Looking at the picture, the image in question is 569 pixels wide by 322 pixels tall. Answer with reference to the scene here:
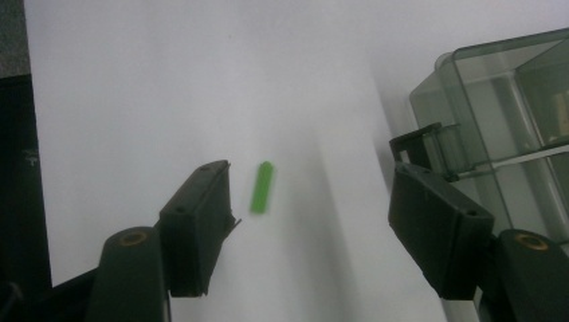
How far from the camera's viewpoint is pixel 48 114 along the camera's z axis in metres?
0.15

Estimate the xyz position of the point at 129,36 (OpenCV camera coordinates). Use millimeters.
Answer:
(-82, -66, 155)

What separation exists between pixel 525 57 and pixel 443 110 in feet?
0.19

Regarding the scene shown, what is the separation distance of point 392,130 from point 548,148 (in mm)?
81

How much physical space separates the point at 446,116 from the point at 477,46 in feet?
0.10

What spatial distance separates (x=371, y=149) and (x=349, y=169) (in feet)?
0.05

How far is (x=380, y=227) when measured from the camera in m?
0.14

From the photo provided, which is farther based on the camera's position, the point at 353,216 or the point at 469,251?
the point at 353,216

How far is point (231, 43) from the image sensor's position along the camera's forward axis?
15.7cm

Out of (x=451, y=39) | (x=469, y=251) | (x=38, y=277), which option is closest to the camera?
(x=469, y=251)

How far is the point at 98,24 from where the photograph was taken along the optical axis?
15.5 cm

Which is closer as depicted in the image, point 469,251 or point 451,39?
point 469,251

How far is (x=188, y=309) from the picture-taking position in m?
0.14

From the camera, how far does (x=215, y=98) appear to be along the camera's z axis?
0.15 meters

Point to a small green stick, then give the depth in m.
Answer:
(262, 187), 0.143 m

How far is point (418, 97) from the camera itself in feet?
0.48

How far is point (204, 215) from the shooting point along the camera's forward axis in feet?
0.24

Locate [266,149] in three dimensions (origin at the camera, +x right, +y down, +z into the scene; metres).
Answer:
(-0.009, -0.006, 0.149)
